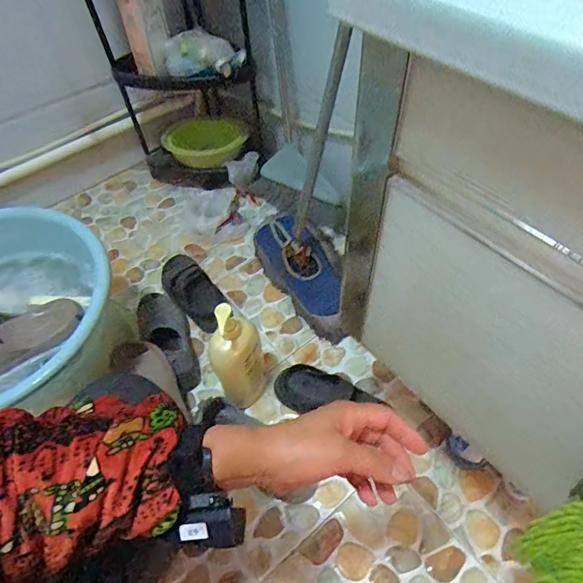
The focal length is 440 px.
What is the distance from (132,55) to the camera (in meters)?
1.039

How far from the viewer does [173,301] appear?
42.63 inches

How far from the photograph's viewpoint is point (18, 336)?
30.35 inches

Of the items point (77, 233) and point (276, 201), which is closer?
point (77, 233)

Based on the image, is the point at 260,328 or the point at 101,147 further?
the point at 101,147

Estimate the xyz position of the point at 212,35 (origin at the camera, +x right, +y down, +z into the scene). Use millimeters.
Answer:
(-186, -604, 1037)

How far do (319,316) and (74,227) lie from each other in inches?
22.07

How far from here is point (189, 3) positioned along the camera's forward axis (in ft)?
3.196

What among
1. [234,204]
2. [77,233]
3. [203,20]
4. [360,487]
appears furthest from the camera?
[234,204]

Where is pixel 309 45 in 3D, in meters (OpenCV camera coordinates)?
(0.044, -0.596, 1.063)

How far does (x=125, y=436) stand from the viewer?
35.5 cm

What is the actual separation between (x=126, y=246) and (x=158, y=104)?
0.414m

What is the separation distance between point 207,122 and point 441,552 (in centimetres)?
126.4

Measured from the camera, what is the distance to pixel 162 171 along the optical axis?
133.1cm

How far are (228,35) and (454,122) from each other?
84.9cm

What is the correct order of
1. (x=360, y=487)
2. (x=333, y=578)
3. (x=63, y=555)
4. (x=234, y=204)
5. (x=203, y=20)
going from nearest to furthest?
(x=63, y=555) < (x=360, y=487) < (x=333, y=578) < (x=203, y=20) < (x=234, y=204)

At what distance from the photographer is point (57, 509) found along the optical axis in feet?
1.094

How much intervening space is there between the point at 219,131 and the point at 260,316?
673 millimetres

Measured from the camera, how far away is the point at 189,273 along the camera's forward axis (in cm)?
110.4

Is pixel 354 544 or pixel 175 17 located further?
pixel 175 17

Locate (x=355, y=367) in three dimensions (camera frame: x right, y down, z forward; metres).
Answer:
(0.144, 0.171, 0.980)

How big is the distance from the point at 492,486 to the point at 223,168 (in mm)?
1035

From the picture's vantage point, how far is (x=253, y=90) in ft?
4.058
